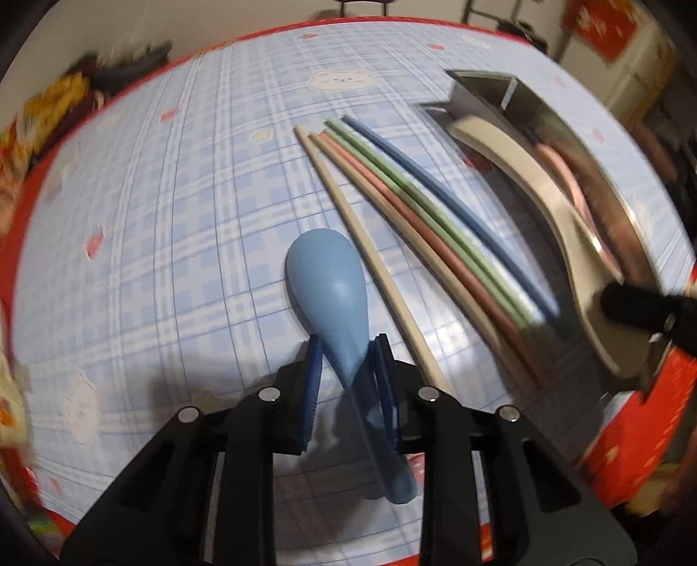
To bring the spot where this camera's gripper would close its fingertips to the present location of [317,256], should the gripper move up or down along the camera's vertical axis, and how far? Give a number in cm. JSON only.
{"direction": "up", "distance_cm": 4.6}

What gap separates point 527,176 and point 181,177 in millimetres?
223

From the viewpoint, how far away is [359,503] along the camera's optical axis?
10.1cm

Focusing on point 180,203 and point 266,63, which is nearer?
point 180,203

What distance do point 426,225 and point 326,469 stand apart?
0.143m

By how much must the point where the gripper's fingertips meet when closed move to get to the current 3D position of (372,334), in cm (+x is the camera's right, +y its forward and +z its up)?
(1.2, 0.1, 0.8)

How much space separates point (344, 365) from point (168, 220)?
0.506ft

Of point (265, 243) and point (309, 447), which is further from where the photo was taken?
point (265, 243)

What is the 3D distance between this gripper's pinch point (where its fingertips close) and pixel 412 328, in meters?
0.034

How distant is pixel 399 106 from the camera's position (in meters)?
0.195

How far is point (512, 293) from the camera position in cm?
13.4

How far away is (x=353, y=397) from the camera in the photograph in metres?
0.114

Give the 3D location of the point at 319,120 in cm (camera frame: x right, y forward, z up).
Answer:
(-2.3, 18.6, 12.7)

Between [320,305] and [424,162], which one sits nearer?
[320,305]

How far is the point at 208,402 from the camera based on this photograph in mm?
118

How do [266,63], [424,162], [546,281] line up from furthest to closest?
1. [266,63]
2. [424,162]
3. [546,281]

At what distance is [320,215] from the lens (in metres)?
0.155

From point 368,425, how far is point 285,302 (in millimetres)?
74

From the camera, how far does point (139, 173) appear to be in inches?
6.87

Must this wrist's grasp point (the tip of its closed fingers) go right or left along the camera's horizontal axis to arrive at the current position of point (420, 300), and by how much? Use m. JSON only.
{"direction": "right", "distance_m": 0.038}

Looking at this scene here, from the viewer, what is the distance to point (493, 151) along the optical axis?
9.2 cm

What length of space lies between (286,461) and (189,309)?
99 millimetres

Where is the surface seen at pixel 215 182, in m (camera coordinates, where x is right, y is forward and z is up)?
(-0.095, 0.166, 0.069)

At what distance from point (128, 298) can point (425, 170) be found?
8.59 inches

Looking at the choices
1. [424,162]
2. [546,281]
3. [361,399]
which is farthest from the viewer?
[424,162]

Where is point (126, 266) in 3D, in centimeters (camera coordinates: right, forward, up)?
(-16.1, 14.4, 1.0)

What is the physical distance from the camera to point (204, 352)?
0.127 m
